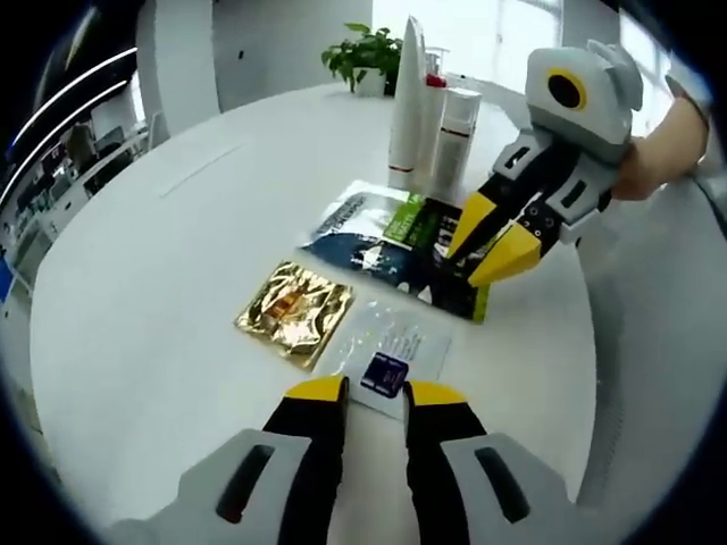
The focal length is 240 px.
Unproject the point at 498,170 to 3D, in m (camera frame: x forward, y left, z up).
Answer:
(0.139, -0.089, 0.070)

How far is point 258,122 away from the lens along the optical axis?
504mm

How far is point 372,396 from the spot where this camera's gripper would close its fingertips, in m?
0.02

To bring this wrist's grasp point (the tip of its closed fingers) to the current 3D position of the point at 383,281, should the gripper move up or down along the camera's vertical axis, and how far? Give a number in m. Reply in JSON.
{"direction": "up", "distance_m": 0.044}

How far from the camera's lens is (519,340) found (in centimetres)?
14.4

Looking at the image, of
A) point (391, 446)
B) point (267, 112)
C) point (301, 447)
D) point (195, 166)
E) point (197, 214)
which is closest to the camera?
point (301, 447)

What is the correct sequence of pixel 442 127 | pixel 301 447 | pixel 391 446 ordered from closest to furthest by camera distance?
pixel 301 447
pixel 391 446
pixel 442 127

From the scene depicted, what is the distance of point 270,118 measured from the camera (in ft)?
1.71

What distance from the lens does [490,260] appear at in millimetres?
125

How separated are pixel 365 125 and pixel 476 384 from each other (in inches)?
19.62

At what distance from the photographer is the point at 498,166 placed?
14.0 cm

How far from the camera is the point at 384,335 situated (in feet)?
0.48

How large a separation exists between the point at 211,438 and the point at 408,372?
0.418 ft

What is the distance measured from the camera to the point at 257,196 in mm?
246

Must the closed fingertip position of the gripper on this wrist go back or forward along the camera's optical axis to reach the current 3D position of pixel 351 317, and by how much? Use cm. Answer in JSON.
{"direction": "forward", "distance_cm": 3.0}

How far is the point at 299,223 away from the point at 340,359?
135 millimetres

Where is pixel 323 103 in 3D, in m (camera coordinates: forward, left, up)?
(0.632, 0.148, 0.546)

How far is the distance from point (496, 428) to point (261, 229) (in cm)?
24.3

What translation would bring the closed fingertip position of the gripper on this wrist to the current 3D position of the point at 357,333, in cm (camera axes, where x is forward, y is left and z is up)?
(2.3, 0.5, 1.2)

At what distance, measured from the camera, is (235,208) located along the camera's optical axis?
0.764ft

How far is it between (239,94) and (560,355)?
370.8 centimetres

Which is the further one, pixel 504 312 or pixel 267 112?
pixel 267 112

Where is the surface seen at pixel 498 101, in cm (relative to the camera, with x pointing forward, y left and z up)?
(154.8, -118.1, 156.0)

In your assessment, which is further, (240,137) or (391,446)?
(240,137)

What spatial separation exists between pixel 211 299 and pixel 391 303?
0.447 ft

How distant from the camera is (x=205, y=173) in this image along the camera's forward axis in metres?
0.30

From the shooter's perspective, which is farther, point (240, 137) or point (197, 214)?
point (240, 137)
